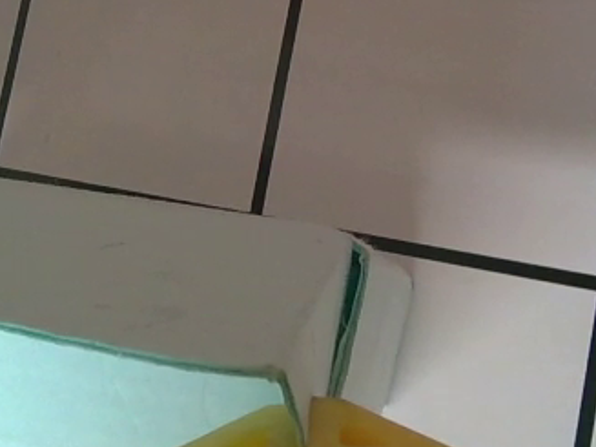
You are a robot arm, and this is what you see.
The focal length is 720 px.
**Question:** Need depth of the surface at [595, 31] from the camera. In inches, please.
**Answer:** 7.7 in.

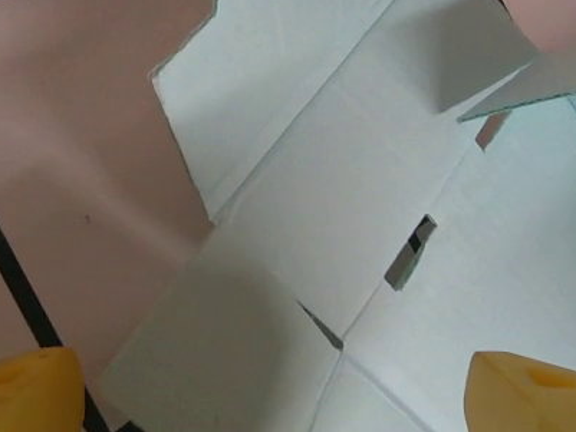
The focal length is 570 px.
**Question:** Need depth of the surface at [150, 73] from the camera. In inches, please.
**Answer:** 5.4 in.

